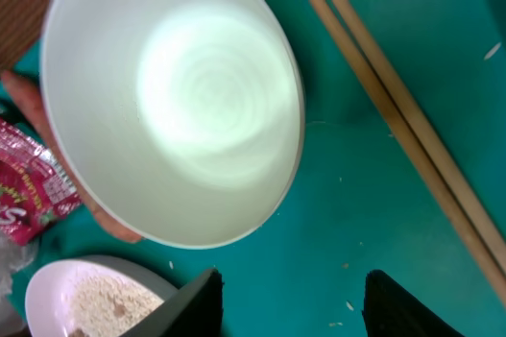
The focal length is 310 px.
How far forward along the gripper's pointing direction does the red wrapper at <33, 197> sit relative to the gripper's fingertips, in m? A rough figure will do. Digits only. 0.11
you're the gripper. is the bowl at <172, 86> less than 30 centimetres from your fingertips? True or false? True.
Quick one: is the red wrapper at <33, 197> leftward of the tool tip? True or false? True.
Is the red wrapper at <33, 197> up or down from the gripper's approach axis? down
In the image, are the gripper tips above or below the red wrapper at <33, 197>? Below.
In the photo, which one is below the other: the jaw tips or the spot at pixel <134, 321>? The spot at pixel <134, 321>.
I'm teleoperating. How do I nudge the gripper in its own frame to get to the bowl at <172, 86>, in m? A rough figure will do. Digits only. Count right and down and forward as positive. -0.06, -0.04, 0.09
